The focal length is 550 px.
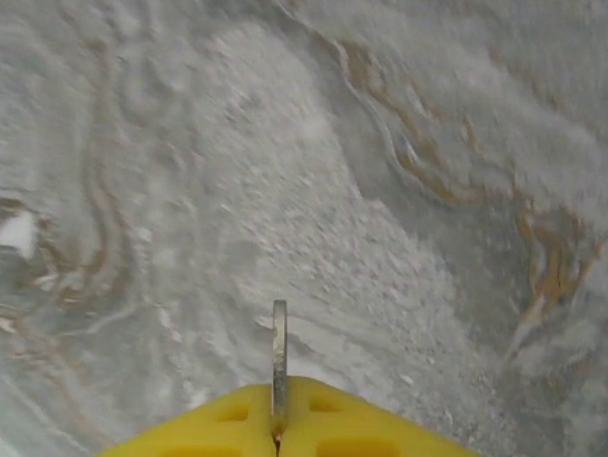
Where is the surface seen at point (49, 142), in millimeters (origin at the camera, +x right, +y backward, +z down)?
(-110, -229, -37)

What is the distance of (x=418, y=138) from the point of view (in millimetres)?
197

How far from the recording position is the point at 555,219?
0.179m

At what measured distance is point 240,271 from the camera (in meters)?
0.193

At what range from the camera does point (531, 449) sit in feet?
0.524

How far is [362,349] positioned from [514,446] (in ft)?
0.164

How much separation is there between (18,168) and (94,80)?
0.051m

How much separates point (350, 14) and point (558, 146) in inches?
3.73

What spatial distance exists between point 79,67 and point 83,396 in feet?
0.470

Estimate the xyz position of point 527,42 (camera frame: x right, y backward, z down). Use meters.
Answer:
(0.081, -0.201, -0.068)

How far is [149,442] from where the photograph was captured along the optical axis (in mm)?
71

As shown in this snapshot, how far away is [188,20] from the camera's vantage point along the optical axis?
236 mm

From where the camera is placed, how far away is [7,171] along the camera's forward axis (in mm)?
228

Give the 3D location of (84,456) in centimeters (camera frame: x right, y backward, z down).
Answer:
(-7.4, -18.2, 7.7)

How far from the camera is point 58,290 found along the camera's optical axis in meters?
0.204

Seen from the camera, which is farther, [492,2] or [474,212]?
[492,2]

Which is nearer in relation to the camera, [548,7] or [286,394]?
[286,394]

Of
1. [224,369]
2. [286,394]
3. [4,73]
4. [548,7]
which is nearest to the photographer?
[286,394]

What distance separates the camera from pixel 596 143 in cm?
18.4

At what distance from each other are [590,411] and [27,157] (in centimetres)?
22.7

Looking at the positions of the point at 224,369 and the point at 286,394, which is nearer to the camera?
the point at 286,394

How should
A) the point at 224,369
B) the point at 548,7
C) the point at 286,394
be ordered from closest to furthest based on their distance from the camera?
the point at 286,394 < the point at 224,369 < the point at 548,7

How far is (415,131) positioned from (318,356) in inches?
3.40
